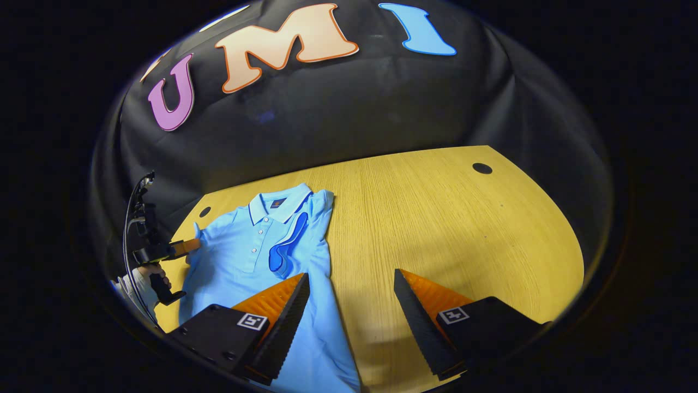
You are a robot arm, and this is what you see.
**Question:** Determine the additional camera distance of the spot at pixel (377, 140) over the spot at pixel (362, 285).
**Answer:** 243mm

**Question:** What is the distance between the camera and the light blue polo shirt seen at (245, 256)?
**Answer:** 267mm

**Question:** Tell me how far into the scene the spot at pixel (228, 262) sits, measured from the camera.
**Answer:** 253mm

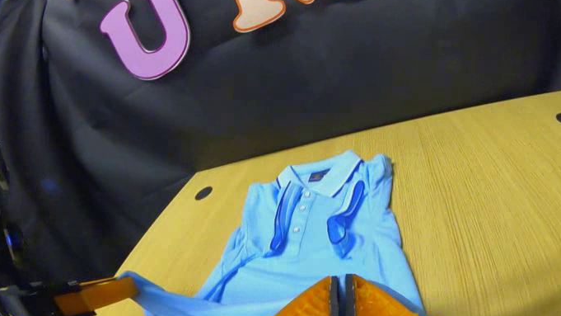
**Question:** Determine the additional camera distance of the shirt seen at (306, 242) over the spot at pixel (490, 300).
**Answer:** 190mm

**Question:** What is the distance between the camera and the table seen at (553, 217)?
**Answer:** 164mm

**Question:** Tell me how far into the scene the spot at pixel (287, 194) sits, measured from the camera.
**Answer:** 423mm

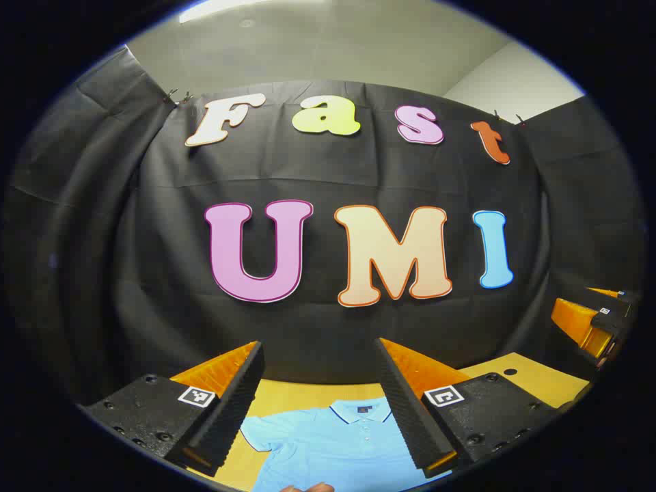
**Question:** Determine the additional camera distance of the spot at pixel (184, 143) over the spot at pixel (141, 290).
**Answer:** 126mm

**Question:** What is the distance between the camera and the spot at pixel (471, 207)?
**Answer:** 583mm

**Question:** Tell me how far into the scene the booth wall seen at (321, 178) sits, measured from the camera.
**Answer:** 613mm

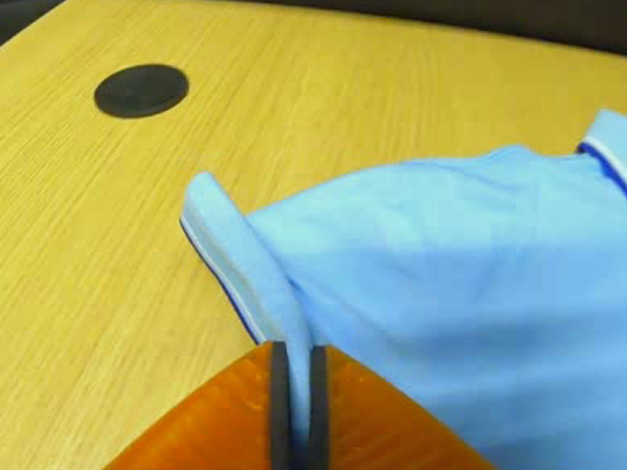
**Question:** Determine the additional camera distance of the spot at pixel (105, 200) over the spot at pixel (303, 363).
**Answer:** 66mm

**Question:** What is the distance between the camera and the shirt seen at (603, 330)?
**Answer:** 166mm

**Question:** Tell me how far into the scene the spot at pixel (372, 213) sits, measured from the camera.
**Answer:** 199mm

